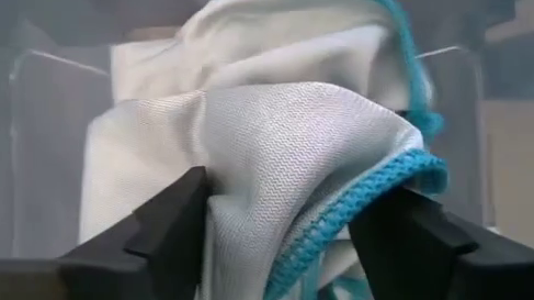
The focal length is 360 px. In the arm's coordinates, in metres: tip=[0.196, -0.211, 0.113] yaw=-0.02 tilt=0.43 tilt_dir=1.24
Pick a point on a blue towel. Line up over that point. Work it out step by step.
Blue towel: pixel (281, 143)
Where the gripper would land: (272, 187)
Gap right in the image ~ -0.004 m
Gap up in the image ~ 0.013 m
Image right, in the arm's axes = (cos(yaw), sin(yaw)) = (cos(-0.02), sin(-0.02)) = (1.000, -0.020)
Image up, in the arm's axes = (-sin(yaw), cos(yaw)) = (0.020, 1.000)
Move = gap right * image right + gap up * image up = -0.004 * (1.000, -0.020) + 0.013 * (0.020, 1.000) = (-0.004, 0.013) m
Goal = tip + move = (0.196, -0.211) + (-0.004, 0.013) = (0.192, -0.198) m
Length of the move = sqrt((-0.004)**2 + 0.013**2) = 0.014 m
Lined up before the move (within 0.02 m)? 0.014 < 0.02, so yes
